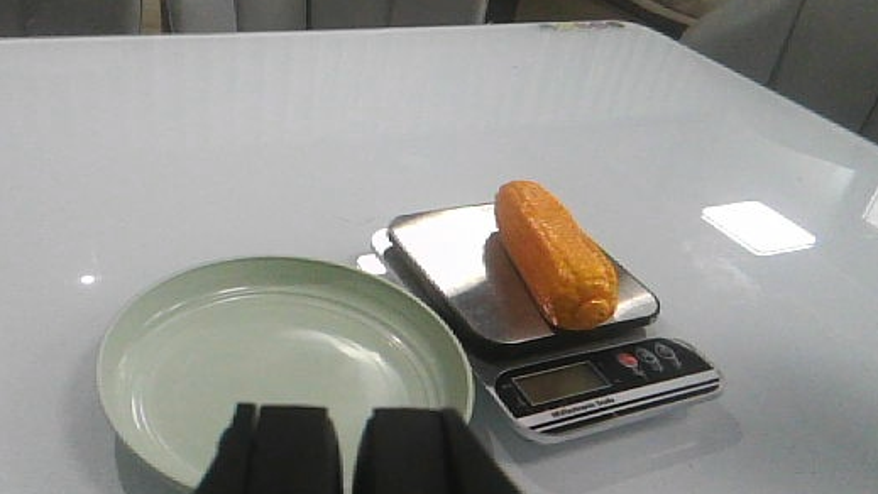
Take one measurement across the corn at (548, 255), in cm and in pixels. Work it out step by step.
Physical size ≈ 4.4 cm
Edge pixels: (520, 272), (586, 234)
Size in pixels = √((586 − 520)² + (272 − 234)²) = 76 px
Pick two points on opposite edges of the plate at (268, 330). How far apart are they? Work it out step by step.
Physical size ≈ 19.4 cm
Edge pixels: (98, 370), (469, 374)
Size in pixels = √((469 − 98)² + (374 − 370)²) = 371 px
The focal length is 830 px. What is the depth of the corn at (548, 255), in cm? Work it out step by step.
Distance = focal length × physical size / size in pixels = 830 × 4.4 / 76 = 48.1 cm
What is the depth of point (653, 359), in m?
0.489
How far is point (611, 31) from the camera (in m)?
1.096
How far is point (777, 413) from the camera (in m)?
0.499
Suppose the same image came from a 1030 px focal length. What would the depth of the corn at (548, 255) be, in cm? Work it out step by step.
Distance = focal length × physical size / size in pixels = 1030 × 4.4 / 76 = 59.6 cm
